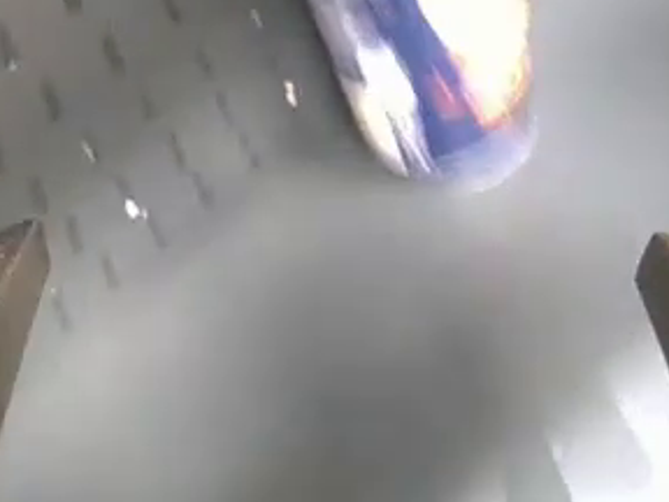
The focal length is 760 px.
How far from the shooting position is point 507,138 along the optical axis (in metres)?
0.278

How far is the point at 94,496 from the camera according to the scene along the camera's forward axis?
0.253 metres

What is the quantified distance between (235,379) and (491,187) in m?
0.117

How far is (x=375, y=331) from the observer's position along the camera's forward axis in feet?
0.866

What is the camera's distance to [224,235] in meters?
0.305

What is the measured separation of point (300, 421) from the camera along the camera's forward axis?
0.251 metres

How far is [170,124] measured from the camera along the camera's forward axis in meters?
0.279

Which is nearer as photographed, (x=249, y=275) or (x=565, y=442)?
(x=565, y=442)

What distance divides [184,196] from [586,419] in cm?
16.9

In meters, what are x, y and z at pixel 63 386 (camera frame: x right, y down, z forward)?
(-0.103, 0.052, 0.280)

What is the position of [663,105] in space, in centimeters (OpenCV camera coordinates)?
(12.1, -5.3, 29.2)

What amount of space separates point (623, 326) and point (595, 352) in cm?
1.3

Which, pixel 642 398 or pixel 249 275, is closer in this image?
pixel 642 398

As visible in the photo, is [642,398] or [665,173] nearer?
[642,398]

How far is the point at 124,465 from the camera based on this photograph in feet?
0.841

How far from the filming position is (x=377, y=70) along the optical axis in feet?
0.841

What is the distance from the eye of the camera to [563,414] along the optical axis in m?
0.234

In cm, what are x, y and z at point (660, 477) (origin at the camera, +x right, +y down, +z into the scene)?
(9.2, 6.4, 21.8)

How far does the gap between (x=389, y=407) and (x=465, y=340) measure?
0.112 ft

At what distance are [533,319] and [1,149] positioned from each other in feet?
0.595

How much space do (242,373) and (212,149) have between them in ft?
0.295
